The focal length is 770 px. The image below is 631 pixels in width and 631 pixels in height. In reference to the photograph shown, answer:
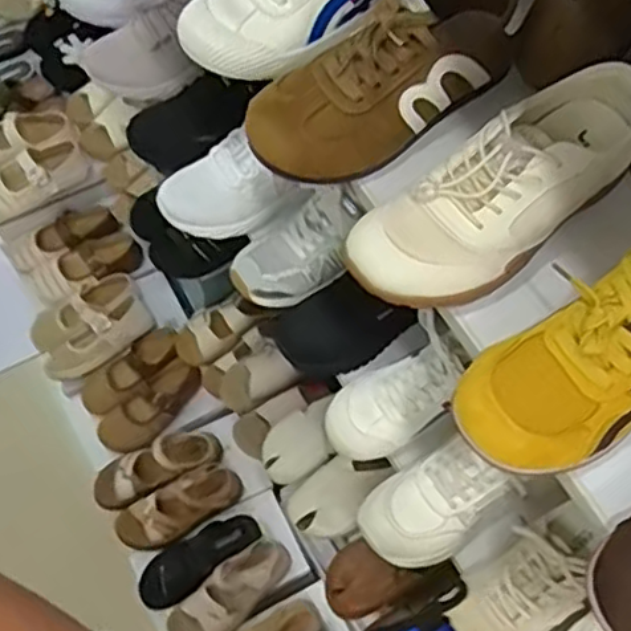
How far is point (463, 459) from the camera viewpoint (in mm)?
752

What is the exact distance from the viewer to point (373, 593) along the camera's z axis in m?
1.019

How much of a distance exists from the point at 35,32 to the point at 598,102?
168.2 cm

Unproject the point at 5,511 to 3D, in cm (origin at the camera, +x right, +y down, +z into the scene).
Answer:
(-66.6, 42.1, 164.1)

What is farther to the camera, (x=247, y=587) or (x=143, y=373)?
(x=143, y=373)

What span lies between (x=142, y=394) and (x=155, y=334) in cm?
13.5

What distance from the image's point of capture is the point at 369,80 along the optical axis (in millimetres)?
571

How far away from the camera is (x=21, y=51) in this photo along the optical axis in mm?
2000

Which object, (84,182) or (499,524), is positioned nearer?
(499,524)

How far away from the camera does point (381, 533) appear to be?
758 mm

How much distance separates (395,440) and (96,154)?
4.002 feet

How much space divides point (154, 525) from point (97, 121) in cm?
89.0

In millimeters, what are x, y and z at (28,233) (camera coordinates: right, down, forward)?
(-647, -183, 1747)

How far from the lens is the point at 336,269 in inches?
35.81

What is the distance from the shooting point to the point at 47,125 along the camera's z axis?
1.705m

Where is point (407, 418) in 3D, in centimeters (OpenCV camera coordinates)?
(9.8, 10.9, 81.4)

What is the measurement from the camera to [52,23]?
5.920 ft

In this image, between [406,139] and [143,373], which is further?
[143,373]

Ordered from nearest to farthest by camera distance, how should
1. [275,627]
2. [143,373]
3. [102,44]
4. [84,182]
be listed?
[102,44] → [275,627] → [143,373] → [84,182]

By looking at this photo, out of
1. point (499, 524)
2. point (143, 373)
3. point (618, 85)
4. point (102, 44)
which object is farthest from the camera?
point (143, 373)

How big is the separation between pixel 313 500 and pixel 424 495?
39.4cm

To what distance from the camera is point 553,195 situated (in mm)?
529

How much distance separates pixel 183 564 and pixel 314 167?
3.488 ft
